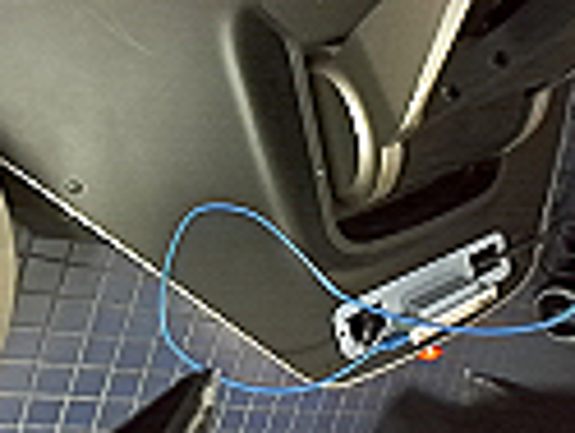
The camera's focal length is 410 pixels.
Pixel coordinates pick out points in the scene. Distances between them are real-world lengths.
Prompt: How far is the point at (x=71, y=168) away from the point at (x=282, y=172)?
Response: 6.4 inches

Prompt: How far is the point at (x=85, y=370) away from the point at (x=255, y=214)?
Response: 18.2 inches

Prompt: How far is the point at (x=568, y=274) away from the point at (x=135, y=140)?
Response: 48.0 inches

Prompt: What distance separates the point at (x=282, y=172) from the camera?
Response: 13.8 inches

